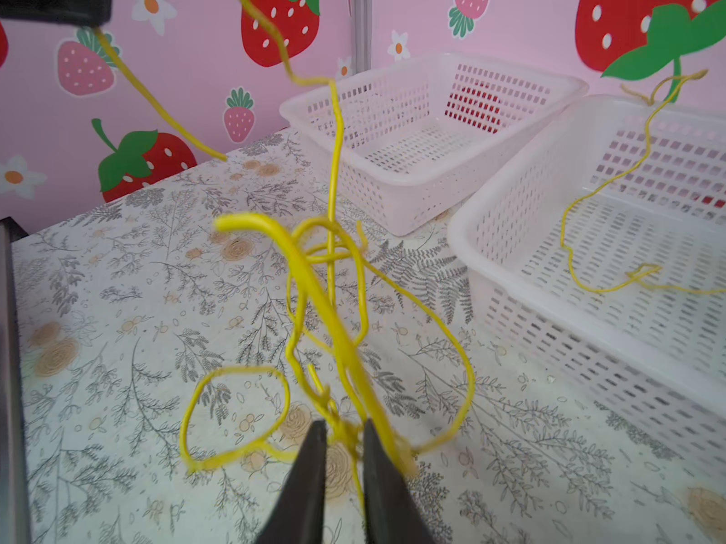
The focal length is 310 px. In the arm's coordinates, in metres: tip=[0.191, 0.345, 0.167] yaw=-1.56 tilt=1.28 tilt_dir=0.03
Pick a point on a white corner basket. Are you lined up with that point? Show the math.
White corner basket: at (659, 372)
Where the gripper would land if it went straight down: (353, 528)
Offset right in the image ≈ 0.156 m
Offset up in the image ≈ 0.040 m
Image right, in the arm's axes = (cos(yaw), sin(yaw)) = (cos(-1.56), sin(-1.56)) = (0.011, -1.000)
Image up, in the arm's axes = (-sin(yaw), cos(yaw)) = (1.000, 0.011)
Move = offset right × image right + offset up × image up = 0.156 × (0.011, -1.000) + 0.040 × (1.000, 0.011) = (0.042, -0.156) m
Target = tip + move = (0.191, 0.345) + (0.042, -0.156) = (0.233, 0.189) m
Length of the move = √(0.042² + (-0.156)²) = 0.162 m
Lined up (within 0.02 m)? 0.162 ≥ 0.02, so no
